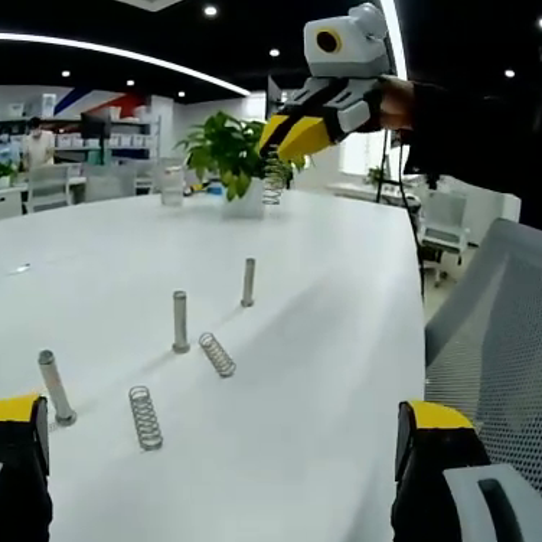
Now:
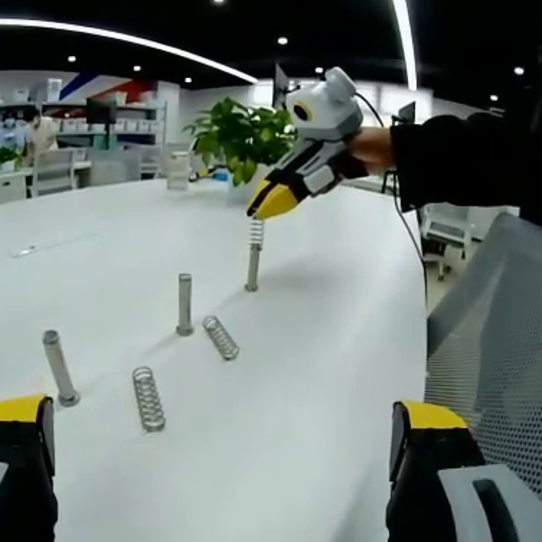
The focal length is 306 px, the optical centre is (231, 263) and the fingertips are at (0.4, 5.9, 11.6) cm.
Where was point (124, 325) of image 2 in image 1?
[120, 343]
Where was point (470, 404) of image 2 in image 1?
[472, 412]
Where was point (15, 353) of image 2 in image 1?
[10, 368]
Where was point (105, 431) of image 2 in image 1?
[102, 449]
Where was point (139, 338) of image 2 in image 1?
[135, 356]
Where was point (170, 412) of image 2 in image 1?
[166, 430]
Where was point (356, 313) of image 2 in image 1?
[354, 325]
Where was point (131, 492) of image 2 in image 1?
[129, 508]
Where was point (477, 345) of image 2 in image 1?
[479, 350]
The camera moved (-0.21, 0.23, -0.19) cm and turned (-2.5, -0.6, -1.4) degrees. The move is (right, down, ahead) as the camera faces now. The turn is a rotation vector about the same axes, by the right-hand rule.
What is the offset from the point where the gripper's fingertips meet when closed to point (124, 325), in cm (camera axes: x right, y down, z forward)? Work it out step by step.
In image 1: (120, 343)
Lens distortion: small
With the camera's turn undone = (120, 343) rotated by (2.5, 0.6, 1.4) degrees = (123, 326)
Disparity in x = 123 - 124 = -1 px, too small to triangulate
Estimated depth ≈ 28.4 cm
Right of the camera ≈ -10.5 cm
Down from the camera ≈ 6.1 cm
From the fingertips = (right, down, depth) - fingertips = (-10.5, 6.1, 28.4) - (0.4, 5.9, 11.6) = (-10.9, 0.2, 16.8) cm
Between the fingers? no
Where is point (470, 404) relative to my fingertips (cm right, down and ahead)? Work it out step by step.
In image 1: (472, 412)
Lens distortion: too large to triangulate
Estimated depth ≈ 17.6 cm
Right of the camera ≈ 20.0 cm
Down from the camera ≈ 11.8 cm
From the fingertips = (right, down, depth) - fingertips = (20.0, 11.8, 17.6) - (0.4, 5.9, 11.6) = (19.6, 5.9, 6.0) cm
Between the fingers? no
